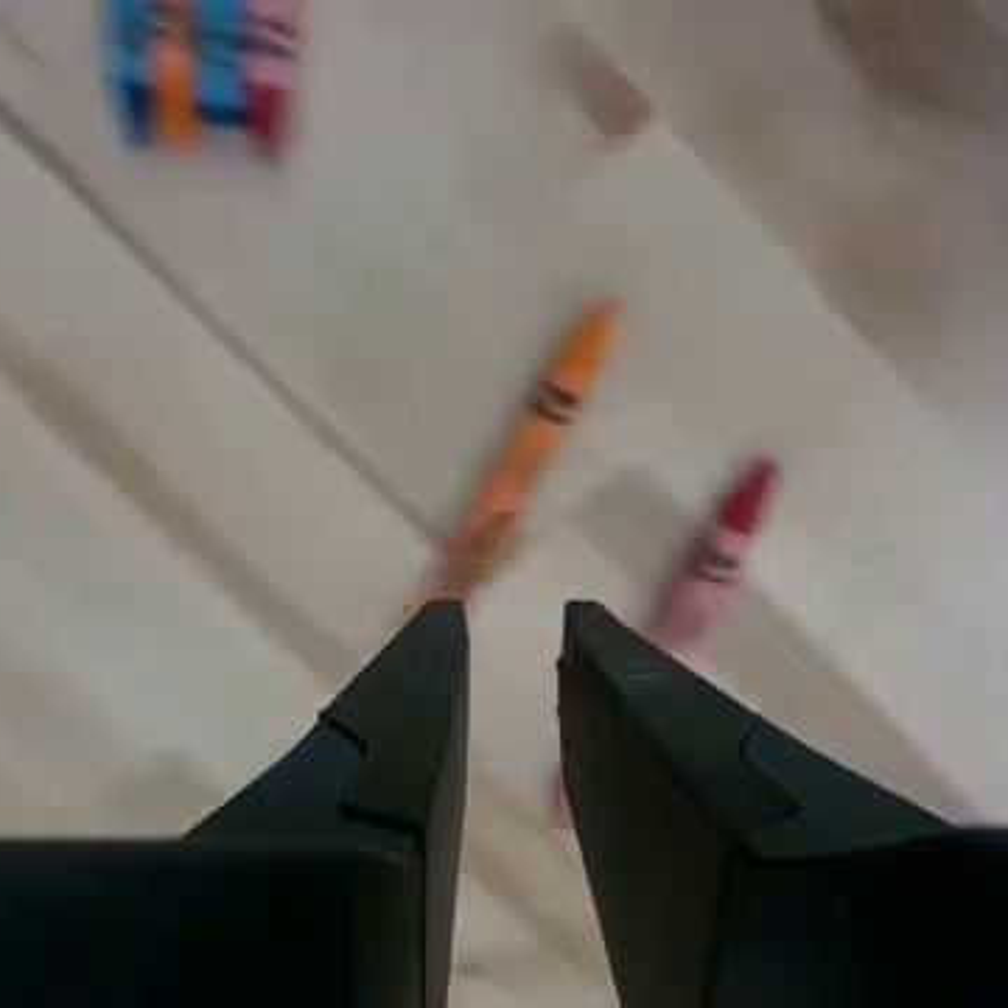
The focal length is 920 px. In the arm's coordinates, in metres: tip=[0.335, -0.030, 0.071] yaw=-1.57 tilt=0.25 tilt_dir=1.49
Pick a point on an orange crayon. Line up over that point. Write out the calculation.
Orange crayon: pixel (575, 368)
Where the gripper would land: (593, 470)
Gap right in the picture ~ -0.004 m
Gap up in the picture ~ 0.020 m
Picture right, in the arm's axes = (cos(yaw), sin(yaw)) = (cos(-1.57), sin(-1.57)) = (0.001, -1.000)
Picture up, in the arm's axes = (-sin(yaw), cos(yaw)) = (1.000, 0.001)
Move = gap right * picture right + gap up * picture up = -0.004 * (0.001, -1.000) + 0.020 * (1.000, 0.001) = (0.020, 0.004) m
New position = tip + move = (0.335, -0.030) + (0.020, 0.004) = (0.355, -0.026) m
Length of the move = sqrt(0.020**2 + 0.004**2) = 0.02040 m
Lined up already (within 0.02 m)? 0.02040 >= 0.02, so no
